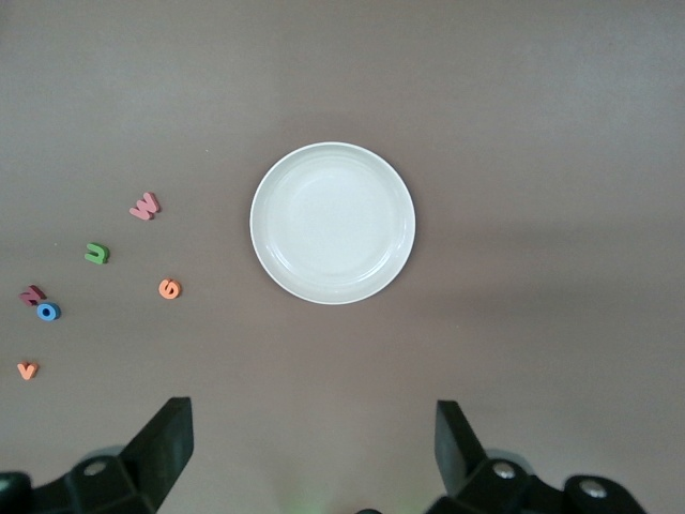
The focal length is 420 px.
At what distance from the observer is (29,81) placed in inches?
19.15

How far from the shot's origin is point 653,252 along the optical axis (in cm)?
52.0

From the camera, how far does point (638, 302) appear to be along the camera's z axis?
53.7 centimetres

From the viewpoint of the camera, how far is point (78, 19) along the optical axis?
46.8cm

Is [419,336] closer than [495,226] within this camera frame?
No

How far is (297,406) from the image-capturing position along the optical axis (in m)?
0.59

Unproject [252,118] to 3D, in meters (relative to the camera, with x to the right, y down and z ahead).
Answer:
(-0.111, -0.167, 0.491)

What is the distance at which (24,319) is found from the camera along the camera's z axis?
56.8 centimetres

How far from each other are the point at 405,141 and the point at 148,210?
32.9cm

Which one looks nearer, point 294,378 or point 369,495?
point 294,378

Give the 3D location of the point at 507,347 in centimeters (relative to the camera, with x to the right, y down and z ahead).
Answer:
(22.0, 12.0, 55.9)

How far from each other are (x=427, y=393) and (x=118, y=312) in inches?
17.39

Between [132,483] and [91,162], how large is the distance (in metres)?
0.51

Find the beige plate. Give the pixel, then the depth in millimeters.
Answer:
(333, 223), 518 millimeters

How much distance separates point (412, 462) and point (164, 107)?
1.935 ft

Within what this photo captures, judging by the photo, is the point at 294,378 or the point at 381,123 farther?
the point at 294,378

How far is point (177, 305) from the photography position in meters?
0.56

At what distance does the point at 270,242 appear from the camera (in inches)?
20.46
